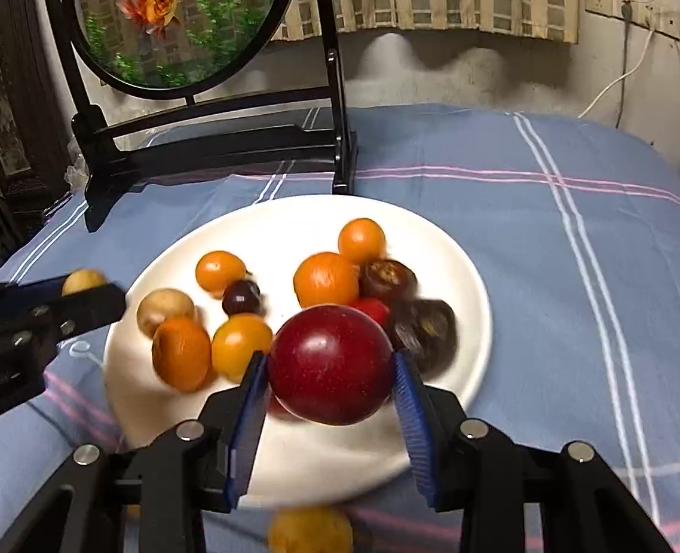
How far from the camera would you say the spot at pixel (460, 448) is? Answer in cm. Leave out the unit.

7.4

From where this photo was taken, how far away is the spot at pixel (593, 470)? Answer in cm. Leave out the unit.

5.8

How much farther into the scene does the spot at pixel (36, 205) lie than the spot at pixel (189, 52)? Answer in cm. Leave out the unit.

89.0

